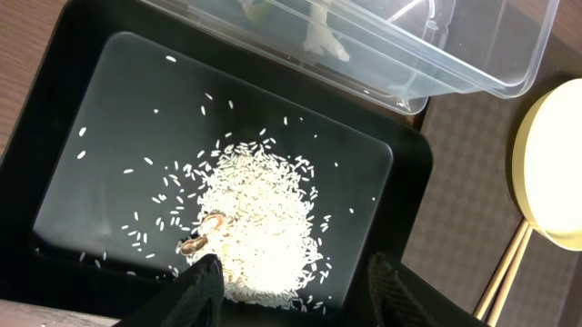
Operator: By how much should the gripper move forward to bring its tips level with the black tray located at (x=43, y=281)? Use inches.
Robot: 2.4
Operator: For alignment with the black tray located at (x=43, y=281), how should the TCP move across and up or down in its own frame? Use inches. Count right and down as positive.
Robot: (-6.2, 2.9)
